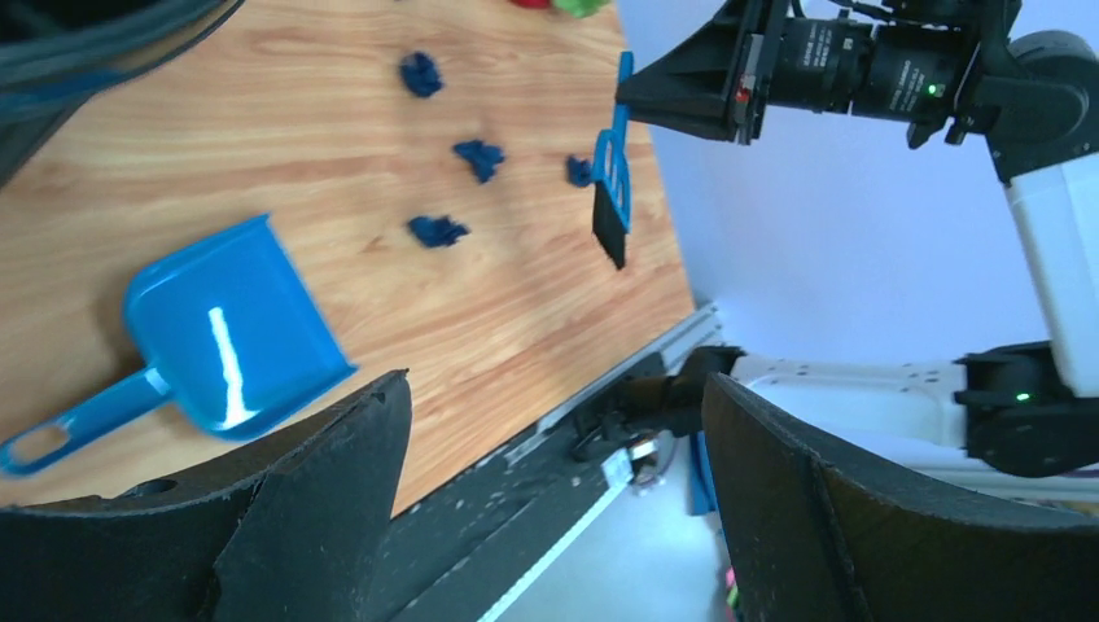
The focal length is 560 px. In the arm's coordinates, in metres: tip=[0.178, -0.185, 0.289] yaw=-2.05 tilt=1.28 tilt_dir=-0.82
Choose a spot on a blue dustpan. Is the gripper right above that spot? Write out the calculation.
Blue dustpan: at (231, 333)
Where the gripper would land: (204, 415)
Offset right in the picture ~ 0.009 m
Offset up in the picture ~ 0.052 m
Picture right, in the arm's axes = (cos(yaw), sin(yaw)) = (cos(-2.05), sin(-2.05)) = (-0.461, -0.887)
Picture up, in the arm's axes = (-sin(yaw), cos(yaw)) = (0.887, -0.461)
Move = offset right * picture right + offset up * picture up = 0.009 * (-0.461, -0.887) + 0.052 * (0.887, -0.461) = (0.042, -0.032) m
New position = tip + move = (0.178, -0.185) + (0.042, -0.032) = (0.220, -0.217) m
Length of the move = sqrt(0.042**2 + (-0.032)**2) = 0.053 m
Lined up (within 0.02 m)? 0.053 >= 0.02, so no
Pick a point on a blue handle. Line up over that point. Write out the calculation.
Blue handle: at (135, 395)
Where the gripper would land: (204, 415)
Offset right in the picture ~ -0.039 m
Offset up in the picture ~ 0.007 m
Picture right, in the arm's axes = (cos(yaw), sin(yaw)) = (cos(-2.05), sin(-2.05)) = (-0.461, -0.887)
Picture up, in the arm's axes = (-sin(yaw), cos(yaw)) = (0.887, -0.461)
Move = offset right * picture right + offset up * picture up = -0.039 * (-0.461, -0.887) + 0.007 * (0.887, -0.461) = (0.024, 0.031) m
New position = tip + move = (0.178, -0.185) + (0.024, 0.031) = (0.202, -0.154) m
Length of the move = sqrt(0.024**2 + 0.031**2) = 0.039 m
Already lined up (within 0.02 m)? 0.039 >= 0.02, so no
